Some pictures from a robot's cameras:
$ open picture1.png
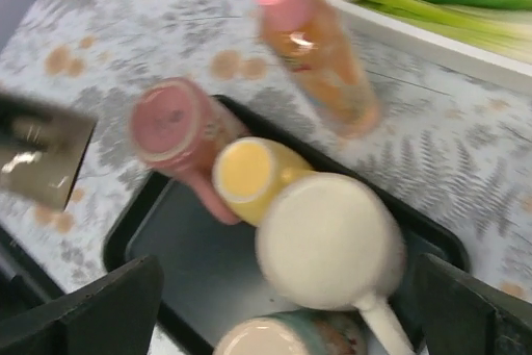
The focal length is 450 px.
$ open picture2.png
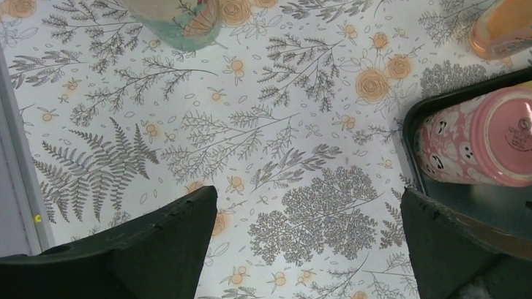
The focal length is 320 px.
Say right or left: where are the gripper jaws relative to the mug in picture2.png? Left.
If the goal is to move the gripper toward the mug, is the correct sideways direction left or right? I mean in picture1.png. Left.
